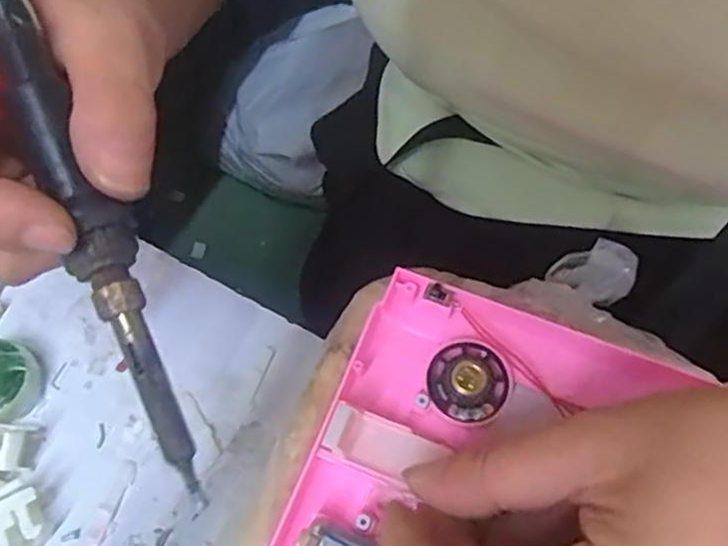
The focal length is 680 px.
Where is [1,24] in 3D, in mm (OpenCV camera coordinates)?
(-98, -67, 178)

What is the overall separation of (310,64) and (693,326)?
0.64 metres

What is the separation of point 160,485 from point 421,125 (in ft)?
0.75

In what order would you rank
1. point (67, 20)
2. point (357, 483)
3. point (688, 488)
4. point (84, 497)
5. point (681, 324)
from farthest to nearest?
point (681, 324) > point (84, 497) > point (357, 483) > point (67, 20) > point (688, 488)

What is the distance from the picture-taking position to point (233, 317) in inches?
11.82

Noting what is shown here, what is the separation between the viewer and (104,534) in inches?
10.15

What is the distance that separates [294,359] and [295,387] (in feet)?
0.04

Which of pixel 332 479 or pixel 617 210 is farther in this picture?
pixel 617 210

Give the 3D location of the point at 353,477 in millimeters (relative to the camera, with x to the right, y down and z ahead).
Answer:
(-4, 70, 233)

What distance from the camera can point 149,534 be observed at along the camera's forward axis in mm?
258

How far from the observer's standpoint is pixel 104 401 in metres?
0.28

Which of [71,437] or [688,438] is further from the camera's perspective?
[71,437]

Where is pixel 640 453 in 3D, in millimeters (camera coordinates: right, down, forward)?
(66, 43, 167)

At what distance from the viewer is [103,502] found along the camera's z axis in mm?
263

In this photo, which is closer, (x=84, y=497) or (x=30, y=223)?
(x=30, y=223)

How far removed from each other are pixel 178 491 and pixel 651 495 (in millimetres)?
179

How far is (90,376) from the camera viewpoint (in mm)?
286

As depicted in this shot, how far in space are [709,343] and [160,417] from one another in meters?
0.26

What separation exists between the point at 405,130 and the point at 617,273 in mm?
154

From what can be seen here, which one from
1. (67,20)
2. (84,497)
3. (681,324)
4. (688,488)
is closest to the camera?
(688,488)

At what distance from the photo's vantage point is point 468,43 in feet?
0.79

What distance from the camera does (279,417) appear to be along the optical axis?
271 mm

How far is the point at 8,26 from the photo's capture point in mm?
179
